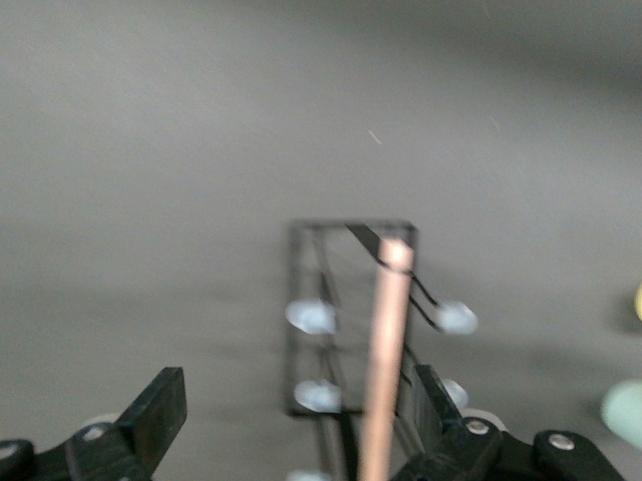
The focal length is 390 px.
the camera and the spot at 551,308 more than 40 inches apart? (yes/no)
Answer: No
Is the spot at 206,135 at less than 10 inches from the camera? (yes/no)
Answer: No
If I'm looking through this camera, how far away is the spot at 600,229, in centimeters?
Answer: I'd say 44.7 centimeters.
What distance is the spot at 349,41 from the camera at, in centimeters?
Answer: It's roughly 38.9 centimeters from the lens.
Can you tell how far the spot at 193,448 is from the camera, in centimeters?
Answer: I'd say 44.9 centimeters.
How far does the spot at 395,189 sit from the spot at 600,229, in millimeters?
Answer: Close to 249 millimeters.
